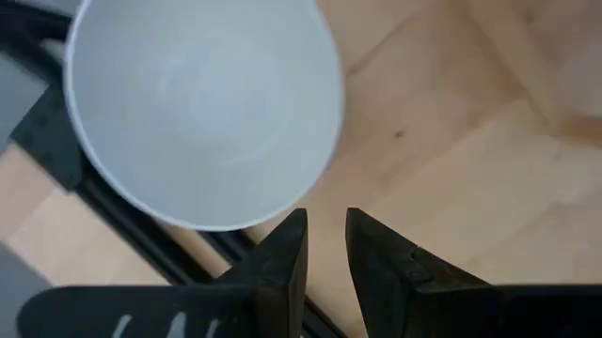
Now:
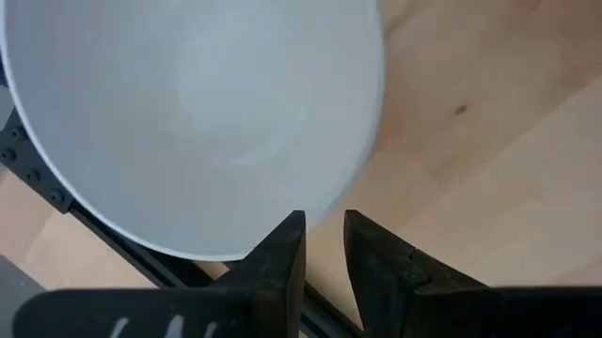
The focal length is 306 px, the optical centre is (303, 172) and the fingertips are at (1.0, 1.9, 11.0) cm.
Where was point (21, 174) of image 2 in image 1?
[36, 156]
